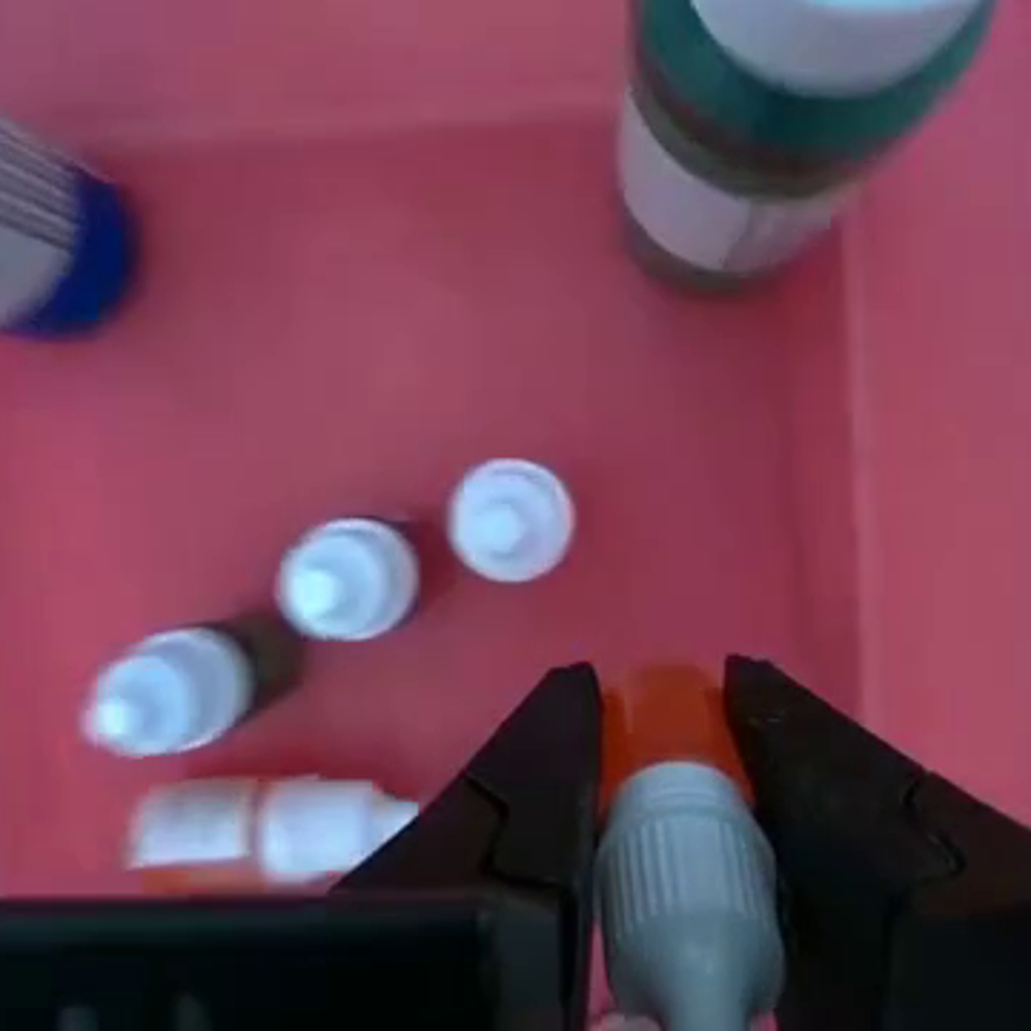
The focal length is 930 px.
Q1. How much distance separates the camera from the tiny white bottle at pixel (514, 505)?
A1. Close to 5.7 inches.

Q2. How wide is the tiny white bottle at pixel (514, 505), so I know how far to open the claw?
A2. roughly 0.8 inches

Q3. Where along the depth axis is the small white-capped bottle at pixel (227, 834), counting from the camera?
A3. The camera is 6.5 inches from the small white-capped bottle at pixel (227, 834).

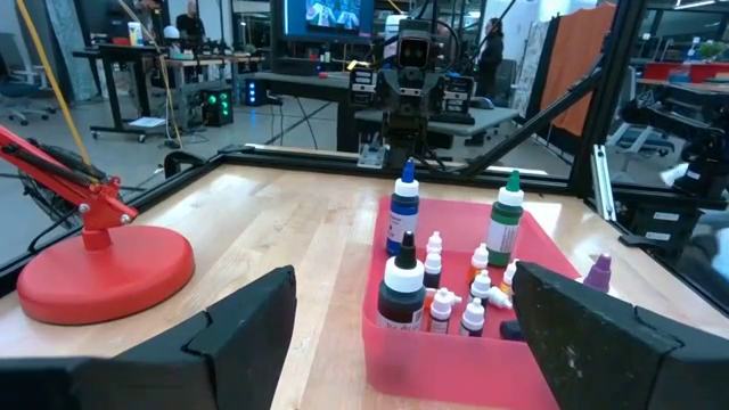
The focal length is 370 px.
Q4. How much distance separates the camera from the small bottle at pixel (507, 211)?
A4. Close to 16.7 inches.

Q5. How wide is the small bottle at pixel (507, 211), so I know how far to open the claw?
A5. roughly 1.3 inches

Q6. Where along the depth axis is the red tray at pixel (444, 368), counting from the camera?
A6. The camera is 10.1 inches from the red tray at pixel (444, 368).

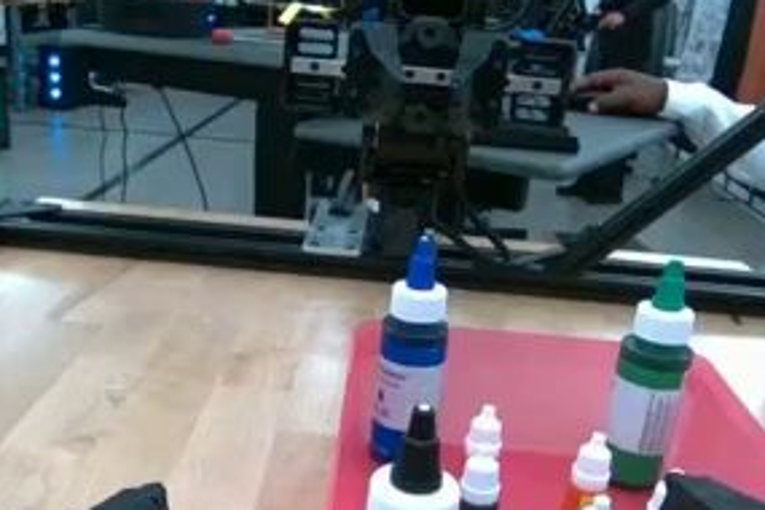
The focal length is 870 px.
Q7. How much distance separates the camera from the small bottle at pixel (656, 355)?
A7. Close to 16.7 inches.

